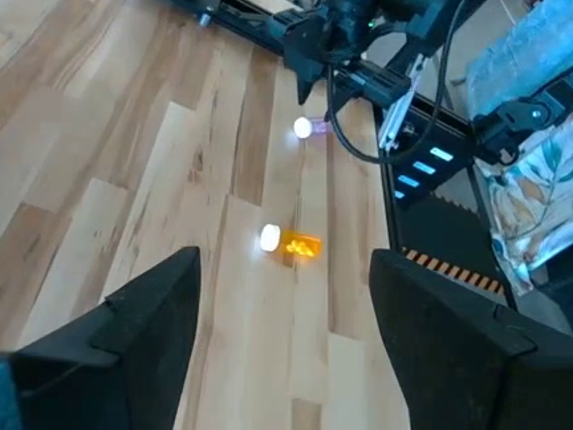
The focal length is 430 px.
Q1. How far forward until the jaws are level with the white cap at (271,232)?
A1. 12.4 inches

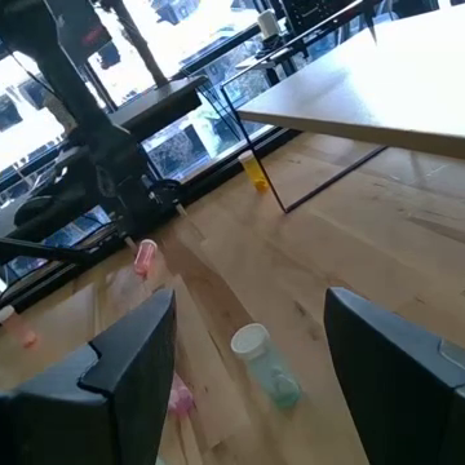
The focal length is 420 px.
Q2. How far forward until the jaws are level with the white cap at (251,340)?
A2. 5.7 inches

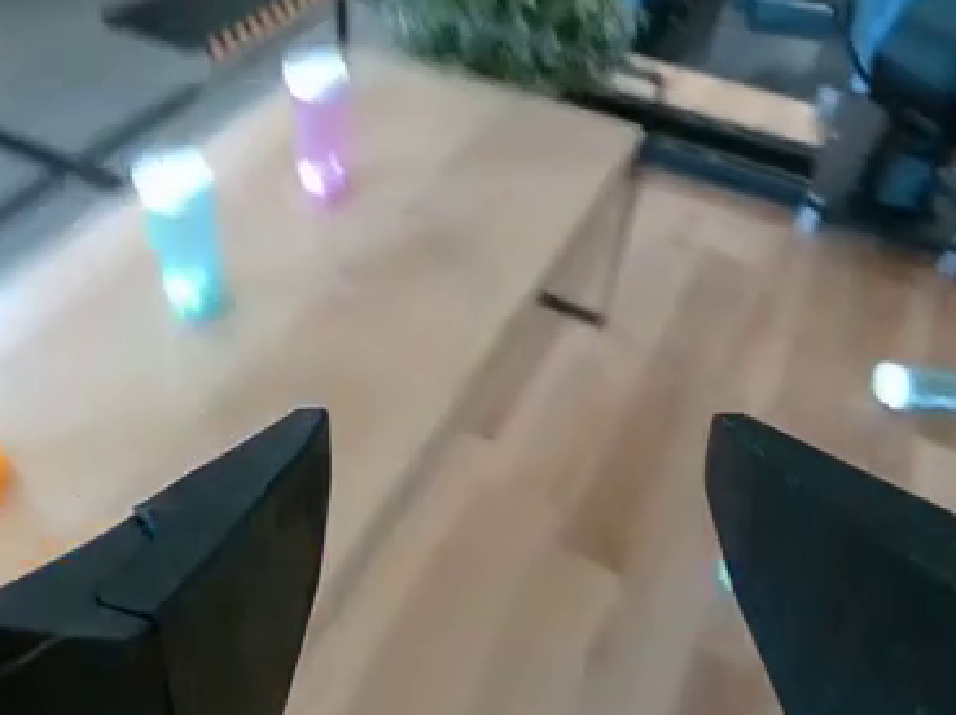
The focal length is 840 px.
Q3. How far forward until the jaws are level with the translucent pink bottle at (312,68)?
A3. 11.5 inches

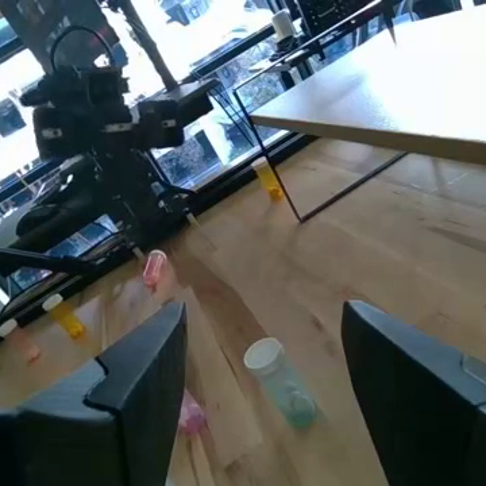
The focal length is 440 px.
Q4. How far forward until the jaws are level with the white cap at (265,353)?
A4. 5.7 inches

